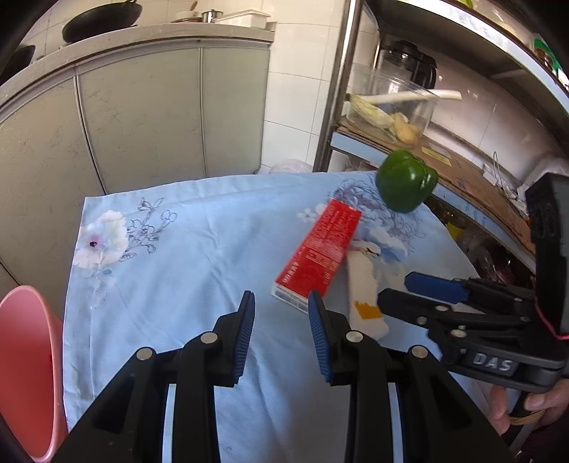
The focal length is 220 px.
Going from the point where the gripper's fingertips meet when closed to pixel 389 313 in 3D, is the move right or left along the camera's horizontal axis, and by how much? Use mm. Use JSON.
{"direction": "right", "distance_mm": 72}

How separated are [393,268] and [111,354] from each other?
29.1cm

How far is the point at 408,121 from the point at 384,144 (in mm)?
146

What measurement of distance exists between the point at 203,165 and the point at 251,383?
796 mm

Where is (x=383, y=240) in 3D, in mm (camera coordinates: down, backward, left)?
(-1, -251, -123)

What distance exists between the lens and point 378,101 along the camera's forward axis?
1.375 ft

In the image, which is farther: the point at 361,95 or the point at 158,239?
the point at 361,95

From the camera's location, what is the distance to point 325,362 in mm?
73

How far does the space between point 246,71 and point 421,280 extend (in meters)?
0.90

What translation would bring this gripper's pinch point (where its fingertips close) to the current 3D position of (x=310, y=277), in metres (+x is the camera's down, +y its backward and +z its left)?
(-0.005, -0.045, -0.023)

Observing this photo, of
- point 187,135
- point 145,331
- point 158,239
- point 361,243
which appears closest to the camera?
point 145,331

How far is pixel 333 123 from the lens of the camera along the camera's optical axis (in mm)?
420

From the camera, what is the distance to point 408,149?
408mm

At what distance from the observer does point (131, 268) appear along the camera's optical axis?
179mm

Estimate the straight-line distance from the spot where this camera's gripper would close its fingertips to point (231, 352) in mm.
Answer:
61

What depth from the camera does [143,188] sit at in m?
0.57

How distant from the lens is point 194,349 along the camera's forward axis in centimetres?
6.9

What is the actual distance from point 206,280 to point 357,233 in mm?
177

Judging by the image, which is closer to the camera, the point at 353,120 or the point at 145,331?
the point at 145,331

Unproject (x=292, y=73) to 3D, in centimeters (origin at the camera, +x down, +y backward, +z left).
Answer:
(-69.8, -71.7, -3.8)

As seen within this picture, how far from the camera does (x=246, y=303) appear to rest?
10.6 centimetres

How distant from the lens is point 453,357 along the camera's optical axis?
6.8cm

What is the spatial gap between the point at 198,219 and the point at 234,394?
18.0cm

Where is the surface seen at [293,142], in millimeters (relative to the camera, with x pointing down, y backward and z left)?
(-455, -943, -49)

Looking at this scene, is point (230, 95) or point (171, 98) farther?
point (230, 95)

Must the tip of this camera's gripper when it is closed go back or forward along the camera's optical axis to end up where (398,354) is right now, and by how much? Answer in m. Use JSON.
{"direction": "back", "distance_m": 0.061}

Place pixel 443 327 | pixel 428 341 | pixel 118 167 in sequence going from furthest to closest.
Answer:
pixel 118 167 → pixel 428 341 → pixel 443 327
